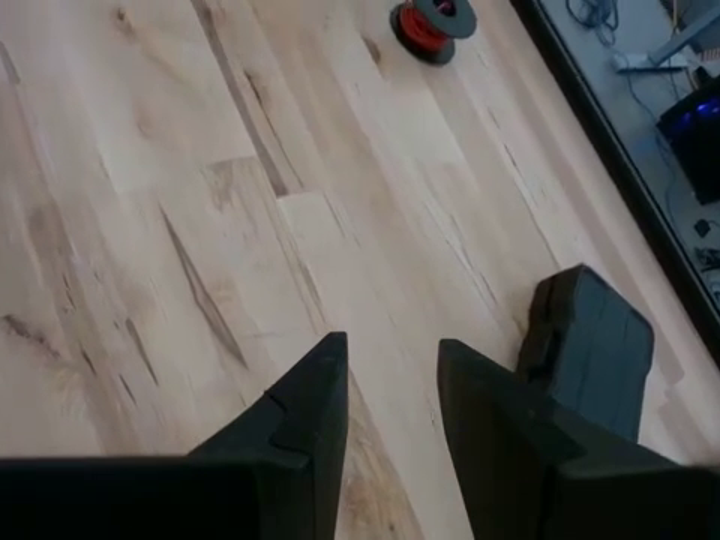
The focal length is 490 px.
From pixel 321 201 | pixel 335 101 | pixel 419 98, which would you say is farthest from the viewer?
pixel 419 98

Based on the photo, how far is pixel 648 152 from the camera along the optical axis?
211.7 cm

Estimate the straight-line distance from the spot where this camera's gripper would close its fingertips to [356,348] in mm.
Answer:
187

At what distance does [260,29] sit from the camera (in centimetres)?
35.2

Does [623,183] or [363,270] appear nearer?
[363,270]

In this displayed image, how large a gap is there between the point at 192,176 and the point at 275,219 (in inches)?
2.15

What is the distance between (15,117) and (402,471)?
0.29 metres

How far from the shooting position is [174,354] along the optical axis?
0.808 feet

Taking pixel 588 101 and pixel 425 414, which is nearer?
pixel 425 414

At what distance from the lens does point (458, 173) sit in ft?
1.29

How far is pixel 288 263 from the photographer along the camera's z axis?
29.5 centimetres

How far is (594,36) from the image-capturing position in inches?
89.83

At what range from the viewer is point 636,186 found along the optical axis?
0.48 m

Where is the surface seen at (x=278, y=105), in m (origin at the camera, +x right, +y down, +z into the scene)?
(-0.057, -0.113, 0.335)

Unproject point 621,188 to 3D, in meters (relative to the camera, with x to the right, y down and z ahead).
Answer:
(0.261, -0.082, 0.489)

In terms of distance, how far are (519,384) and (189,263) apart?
8.78 inches

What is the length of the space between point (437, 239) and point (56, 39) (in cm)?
27.0

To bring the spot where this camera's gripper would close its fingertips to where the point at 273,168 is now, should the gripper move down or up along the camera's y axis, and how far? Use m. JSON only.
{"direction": "up", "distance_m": 0.085}

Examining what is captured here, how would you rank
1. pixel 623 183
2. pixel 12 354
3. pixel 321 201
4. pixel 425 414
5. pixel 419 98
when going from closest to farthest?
pixel 12 354, pixel 425 414, pixel 321 201, pixel 419 98, pixel 623 183

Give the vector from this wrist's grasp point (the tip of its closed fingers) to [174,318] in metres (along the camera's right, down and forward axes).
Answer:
(-0.106, 0.006, 0.144)

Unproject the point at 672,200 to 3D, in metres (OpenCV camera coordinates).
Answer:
(1.313, -0.293, 2.061)

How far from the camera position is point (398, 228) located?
343mm

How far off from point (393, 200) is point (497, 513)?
0.951 ft

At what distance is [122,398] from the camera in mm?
228

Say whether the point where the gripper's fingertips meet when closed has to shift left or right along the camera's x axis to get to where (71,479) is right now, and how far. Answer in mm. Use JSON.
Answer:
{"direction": "left", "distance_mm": 29}
